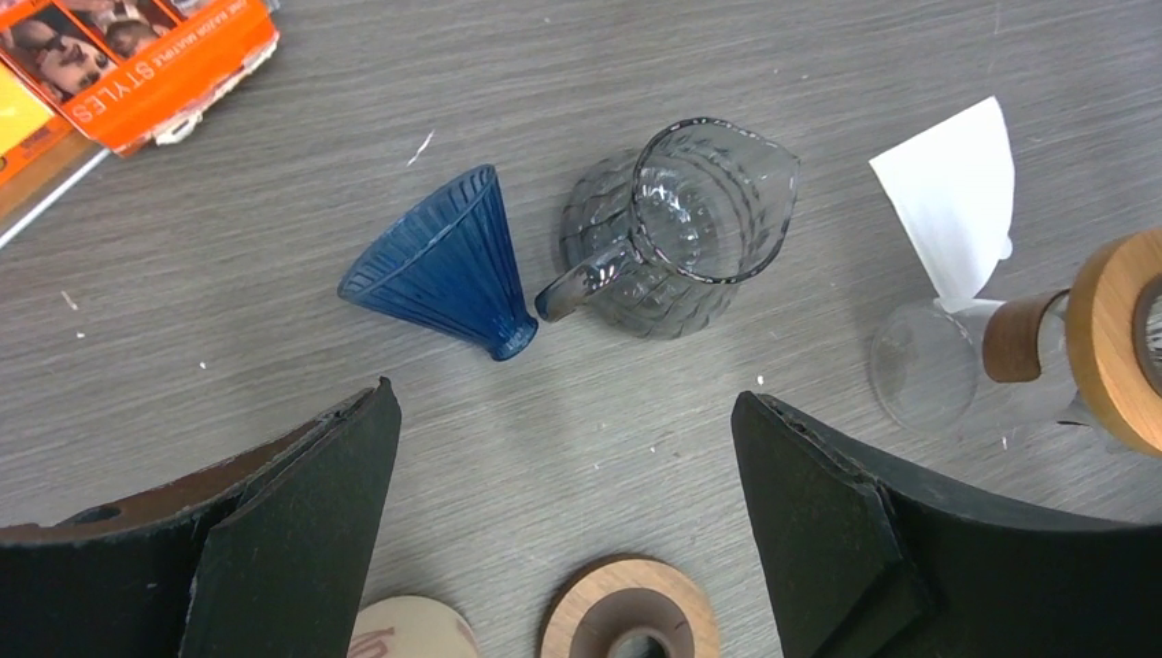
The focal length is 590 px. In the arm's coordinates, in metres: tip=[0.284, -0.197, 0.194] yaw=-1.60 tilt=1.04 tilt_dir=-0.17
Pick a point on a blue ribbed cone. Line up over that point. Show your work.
Blue ribbed cone: pixel (433, 274)
Where the gripper would land: (497, 413)
Gap right in the image ≈ -0.036 m
Gap up in the image ≈ 0.063 m
Image right, in the arm's axes = (cos(yaw), sin(yaw)) = (cos(-1.60), sin(-1.60)) = (-0.029, -1.000)
Image up, in the arm's axes = (-sin(yaw), cos(yaw)) = (1.000, -0.029)
Move = gap right * image right + gap up * image up = -0.036 * (-0.029, -1.000) + 0.063 * (1.000, -0.029) = (0.064, 0.034) m
New position = tip + move = (0.284, -0.197) + (0.064, 0.034) = (0.348, -0.163) m
Distance to move = sqrt(0.064^2 + 0.034^2) = 0.072 m
Lined up to begin with (within 0.02 m)? 0.072 >= 0.02, so no
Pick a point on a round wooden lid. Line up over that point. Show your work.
Round wooden lid: pixel (1116, 284)
Where the gripper would land: (497, 413)
Gap right in the image ≈ 0.242 m
Gap up in the image ≈ 0.051 m
Image right, in the arm's axes = (cos(yaw), sin(yaw)) = (cos(-1.60), sin(-1.60)) = (-0.029, -1.000)
Image up, in the arm's axes = (-sin(yaw), cos(yaw)) = (1.000, -0.029)
Move = gap right * image right + gap up * image up = 0.242 * (-0.029, -1.000) + 0.051 * (1.000, -0.029) = (0.044, -0.243) m
New position = tip + move = (0.284, -0.197) + (0.044, -0.243) = (0.328, -0.440) m
Distance to move = sqrt(0.044^2 + (-0.243)^2) = 0.247 m
Lined up to begin with (within 0.02 m)? 0.247 >= 0.02, so no
